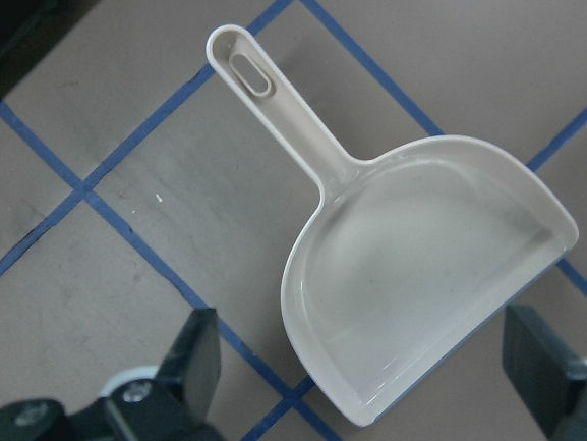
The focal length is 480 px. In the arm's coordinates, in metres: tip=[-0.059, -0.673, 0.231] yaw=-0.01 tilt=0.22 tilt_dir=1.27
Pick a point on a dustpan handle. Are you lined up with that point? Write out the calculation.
Dustpan handle: pixel (312, 156)
Where the gripper would land: (329, 245)
Error right in the picture ≈ -0.014 m
Error up in the picture ≈ 0.069 m
Picture right, in the arm's axes = (cos(yaw), sin(yaw)) = (cos(-0.01), sin(-0.01)) = (1.000, -0.010)
Picture up, in the arm's axes = (-sin(yaw), cos(yaw)) = (0.010, 1.000)
Move = error right · picture right + error up · picture up = -0.014 · (1.000, -0.010) + 0.069 · (0.010, 1.000) = (-0.013, 0.069) m
Target = tip + move = (-0.059, -0.673) + (-0.013, 0.069) = (-0.072, -0.604) m
Distance to move = √((-0.013)² + 0.069²) = 0.070 m
Lined up (within 0.02 m)? 0.070 ≥ 0.02, so no
